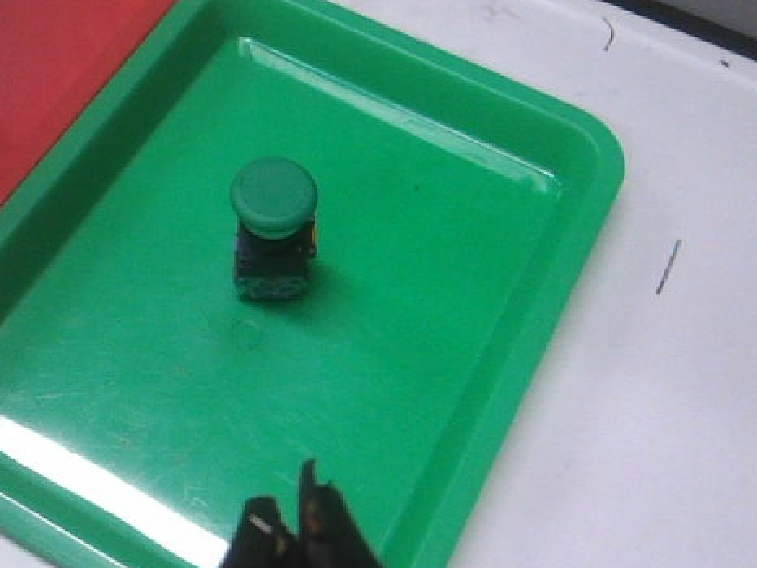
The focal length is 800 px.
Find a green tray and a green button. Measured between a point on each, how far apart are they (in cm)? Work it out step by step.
Green tray: pixel (85, 388), depth: about 37.4 cm
Green button: pixel (273, 190), depth: about 33.8 cm
Gap in the image plane: about 12.3 cm
Depth gap = 37.4 - 33.8 = 3.6 cm
Distance = sqrt(gap in the image plane^2 + depth gap^2) = sqrt(12.3^2 + 3.6^2) = 12.8 cm
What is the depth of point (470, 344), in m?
0.394
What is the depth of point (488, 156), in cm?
44.4
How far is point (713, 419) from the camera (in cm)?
38.7
